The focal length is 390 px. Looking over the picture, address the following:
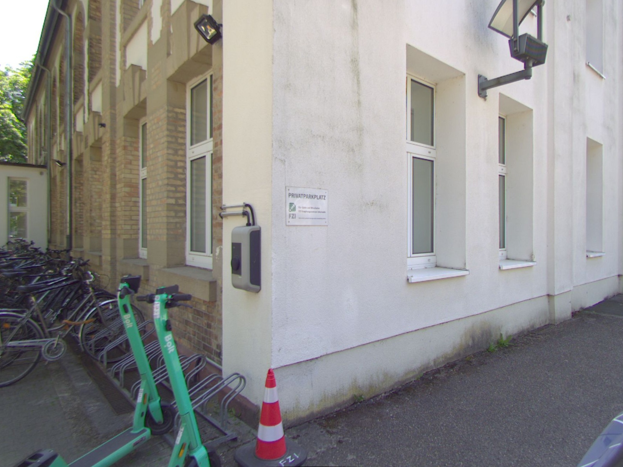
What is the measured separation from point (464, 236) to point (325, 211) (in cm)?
225

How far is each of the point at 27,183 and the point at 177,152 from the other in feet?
41.9

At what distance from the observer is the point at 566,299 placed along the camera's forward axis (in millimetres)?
6411

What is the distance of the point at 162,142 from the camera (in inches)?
195

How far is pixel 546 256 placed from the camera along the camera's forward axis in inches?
237

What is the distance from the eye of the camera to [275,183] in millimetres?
2809

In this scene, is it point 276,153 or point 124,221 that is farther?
point 124,221

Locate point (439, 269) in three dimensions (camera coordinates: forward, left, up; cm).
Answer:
(464, -154, -41)

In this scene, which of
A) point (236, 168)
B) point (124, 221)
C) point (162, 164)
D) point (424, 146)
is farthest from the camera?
point (124, 221)

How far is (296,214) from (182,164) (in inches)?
104

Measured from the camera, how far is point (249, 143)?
3062 mm

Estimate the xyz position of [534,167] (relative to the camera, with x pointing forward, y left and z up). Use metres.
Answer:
(5.84, -3.40, 0.97)

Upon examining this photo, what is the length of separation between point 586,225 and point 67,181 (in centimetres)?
1236

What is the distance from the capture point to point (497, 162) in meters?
5.92

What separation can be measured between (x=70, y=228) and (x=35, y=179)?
536 cm

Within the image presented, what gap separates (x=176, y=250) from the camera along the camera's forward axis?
494 cm

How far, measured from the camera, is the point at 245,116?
3103 mm

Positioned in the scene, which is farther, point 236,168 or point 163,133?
point 163,133

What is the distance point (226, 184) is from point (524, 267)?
453cm

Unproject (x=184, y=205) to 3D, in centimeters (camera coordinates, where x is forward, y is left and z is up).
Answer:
(498, 163, 35)

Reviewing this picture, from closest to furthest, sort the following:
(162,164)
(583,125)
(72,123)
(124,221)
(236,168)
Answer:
(236,168), (162,164), (124,221), (583,125), (72,123)

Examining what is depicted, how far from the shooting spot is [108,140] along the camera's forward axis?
6.88m

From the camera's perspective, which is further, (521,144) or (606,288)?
(606,288)
